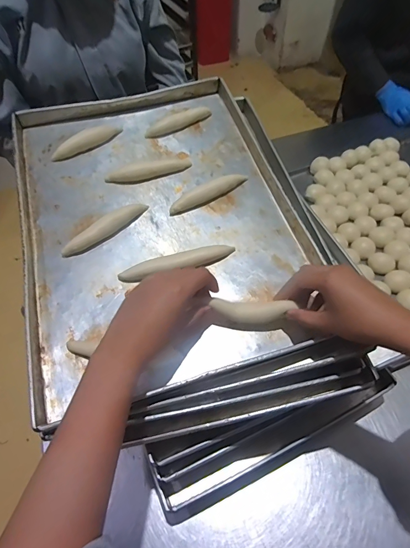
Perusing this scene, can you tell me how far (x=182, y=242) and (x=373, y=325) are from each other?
27.3 cm

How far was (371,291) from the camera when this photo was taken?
0.353 m

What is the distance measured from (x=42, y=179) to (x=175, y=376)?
43.0cm

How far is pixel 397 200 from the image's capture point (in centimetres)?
82.5

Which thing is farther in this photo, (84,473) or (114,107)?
(114,107)

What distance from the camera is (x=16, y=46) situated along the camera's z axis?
736 mm

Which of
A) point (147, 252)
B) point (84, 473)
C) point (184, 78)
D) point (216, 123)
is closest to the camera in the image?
point (84, 473)

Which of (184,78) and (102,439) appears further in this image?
(184,78)

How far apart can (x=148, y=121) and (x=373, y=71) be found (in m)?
0.913

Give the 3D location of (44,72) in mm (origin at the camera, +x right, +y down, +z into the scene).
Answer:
(-354, -444, 751)

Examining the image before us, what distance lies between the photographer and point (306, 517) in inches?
19.10

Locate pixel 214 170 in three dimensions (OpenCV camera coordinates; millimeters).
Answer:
(15, -173, 572)

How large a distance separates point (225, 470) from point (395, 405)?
0.301m

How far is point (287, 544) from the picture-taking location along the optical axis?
0.467m

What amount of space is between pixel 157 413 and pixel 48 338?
16.2 centimetres

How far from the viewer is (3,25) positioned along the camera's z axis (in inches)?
27.94

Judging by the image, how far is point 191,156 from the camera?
1.924 feet

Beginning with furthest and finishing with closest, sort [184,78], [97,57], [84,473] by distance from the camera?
[184,78]
[97,57]
[84,473]

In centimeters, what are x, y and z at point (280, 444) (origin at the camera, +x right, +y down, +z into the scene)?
(11.4, 25.6, 51.4)

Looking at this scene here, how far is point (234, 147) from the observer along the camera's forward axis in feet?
1.951

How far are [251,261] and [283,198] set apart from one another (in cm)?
11.4

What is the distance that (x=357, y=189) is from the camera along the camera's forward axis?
33.75 inches

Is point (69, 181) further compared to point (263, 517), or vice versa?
point (69, 181)
